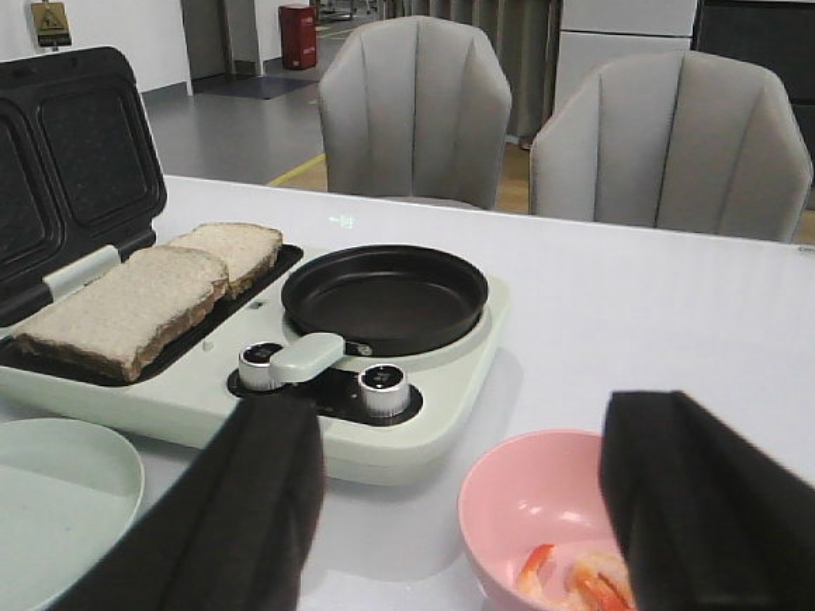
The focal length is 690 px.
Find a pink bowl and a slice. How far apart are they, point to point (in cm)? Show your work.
Pink bowl: at (529, 495), depth ≈ 41.3 cm
Slice: at (110, 326), depth ≈ 48.7 cm
Offset in the image plane ≈ 29.9 cm
Depth offset = 48.7 - 41.3 = 7.4 cm
Total distance = sqrt(offset in the image plane^2 + depth offset^2) = sqrt(29.9^2 + 7.4^2) = 30.8 cm
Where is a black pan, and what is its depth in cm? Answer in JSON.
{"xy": [398, 301], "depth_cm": 57.9}
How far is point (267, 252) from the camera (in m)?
0.630
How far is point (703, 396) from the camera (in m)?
0.565
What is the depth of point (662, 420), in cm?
9.7
